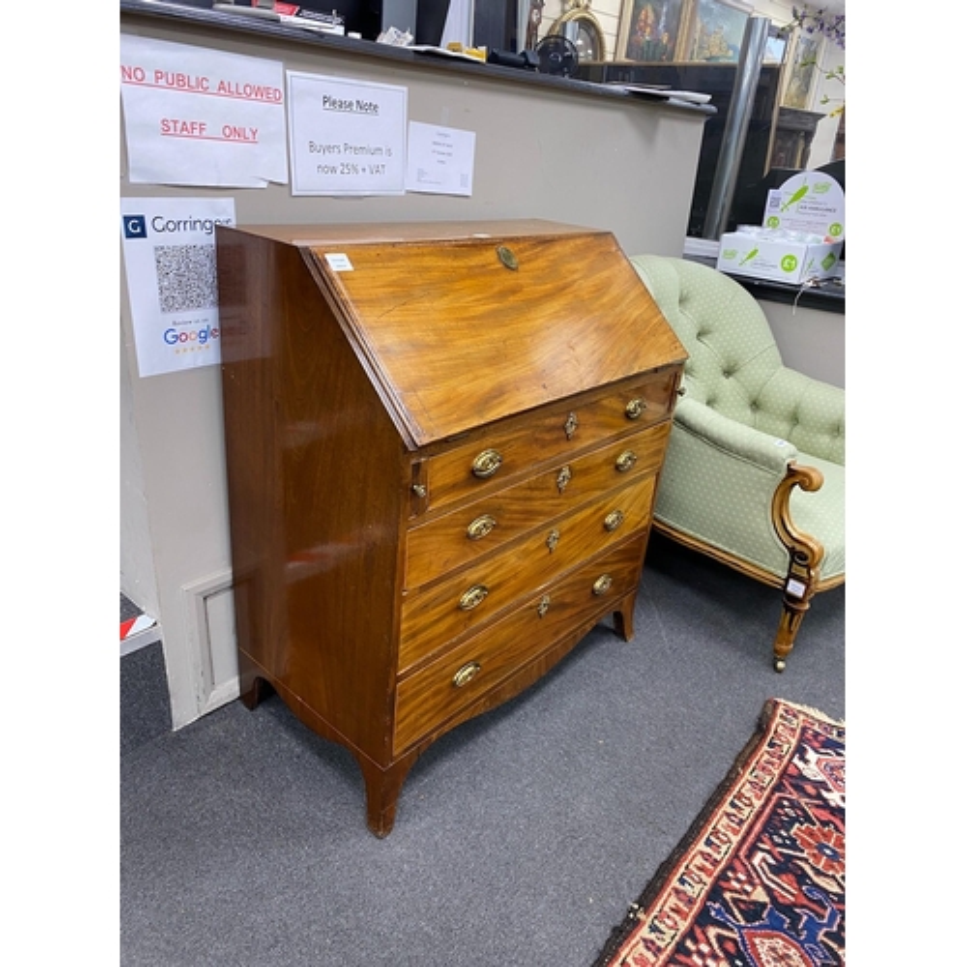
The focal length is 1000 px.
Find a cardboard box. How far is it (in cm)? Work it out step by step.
Position in the image: (778, 258)
Endpoints: (720, 252), (838, 262)
Size in the image = sqrt((838 - 720)^2 + (262 - 252)^2) = 118 px
Real size ≈ 36.0 cm
Distance from the camera = focal length * real size / size in the image = 1000 * 36.0 / 118 = 305.1 cm
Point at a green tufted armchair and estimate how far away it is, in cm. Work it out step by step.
Position in the image: (751, 445)
Endpoints: (685, 260), (782, 670)
Size in the image = sqrt((782 - 685)^2 + (670 - 260)^2) = 421 px
Real size ≈ 105.1 cm
Distance from the camera = focal length * real size / size in the image = 1000 * 105.1 / 421 = 249.6 cm
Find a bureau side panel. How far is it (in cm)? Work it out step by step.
Position in the image: (308, 496)
Endpoints: (265, 240), (354, 747)
Size in the image = sqrt((354 - 265)^2 + (747 - 240)^2) = 515 px
Real size ≈ 91.2 cm
Distance from the camera = focal length * real size / size in the image = 1000 * 91.2 / 515 = 177.1 cm
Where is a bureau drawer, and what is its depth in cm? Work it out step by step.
Position in the image: (528, 505)
Endpoints: (407, 563), (668, 436)
Size in the image = sqrt((668 - 407)^2 + (563 - 436)^2) = 290 px
Real size ≈ 54.0 cm
Distance from the camera = focal length * real size / size in the image = 1000 * 54.0 / 290 = 186.2 cm
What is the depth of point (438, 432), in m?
1.592
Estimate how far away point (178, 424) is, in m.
1.893
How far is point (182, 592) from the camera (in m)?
2.017
